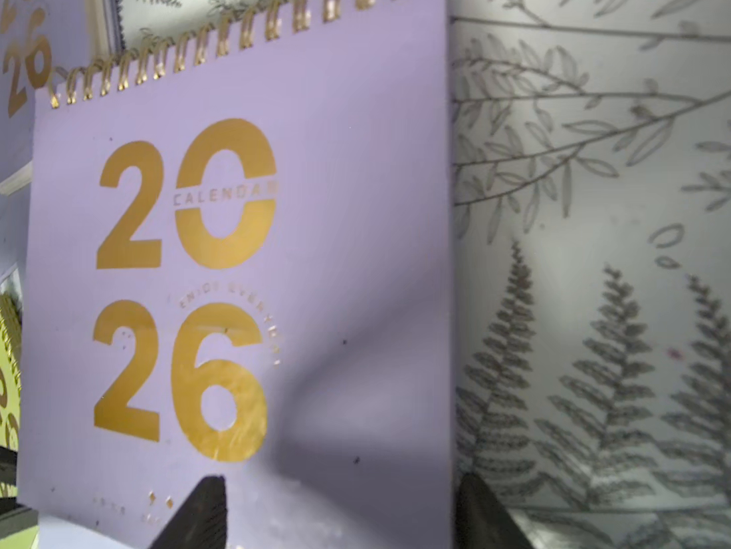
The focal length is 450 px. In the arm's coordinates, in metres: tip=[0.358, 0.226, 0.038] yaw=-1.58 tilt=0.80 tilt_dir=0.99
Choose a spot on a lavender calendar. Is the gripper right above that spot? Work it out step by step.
Lavender calendar: at (236, 343)
Where the gripper would land: (352, 488)
Offset right in the image ≈ -0.035 m
Offset up in the image ≈ 0.025 m
Image right, in the arm's axes = (cos(yaw), sin(yaw)) = (cos(-1.58), sin(-1.58)) = (-0.009, -1.000)
Image up, in the arm's axes = (-sin(yaw), cos(yaw)) = (1.000, -0.009)
Move = offset right × image right + offset up × image up = -0.035 × (-0.009, -1.000) + 0.025 × (1.000, -0.009) = (0.025, 0.035) m
Goal = tip + move = (0.358, 0.226) + (0.025, 0.035) = (0.383, 0.261) m
Length of the move = √(0.025² + 0.035²) = 0.043 m
Lined up (within 0.02 m)? 0.043 ≥ 0.02, so no
